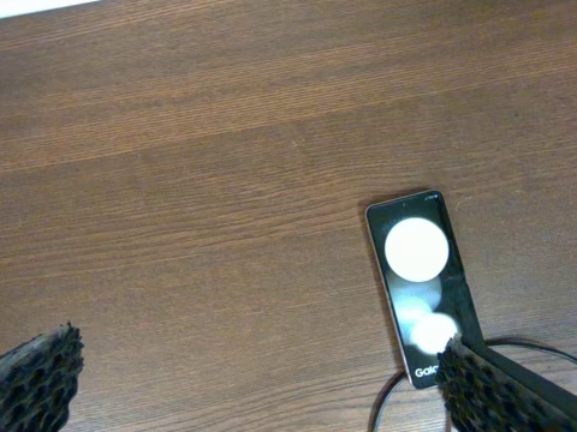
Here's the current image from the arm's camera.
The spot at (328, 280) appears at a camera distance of 35.4 centimeters.
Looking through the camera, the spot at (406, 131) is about 36.5 centimeters away.
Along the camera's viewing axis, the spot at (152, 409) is 33.9 centimeters out.
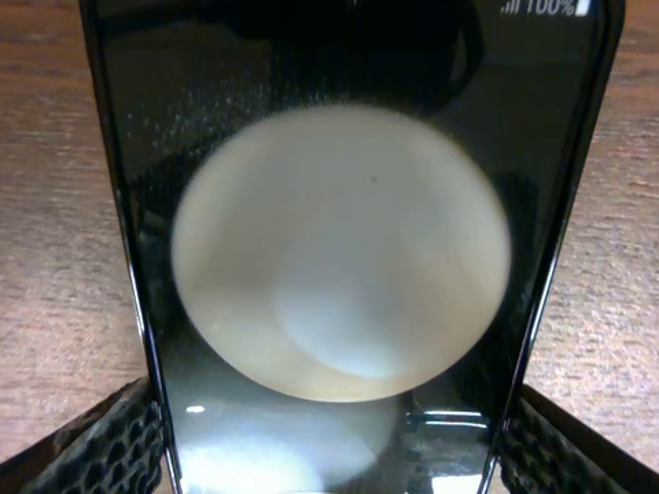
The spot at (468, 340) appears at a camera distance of 8.2 centimeters.
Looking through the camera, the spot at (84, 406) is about 12.8 centimeters away.
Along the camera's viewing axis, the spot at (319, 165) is 6.9 centimeters out.
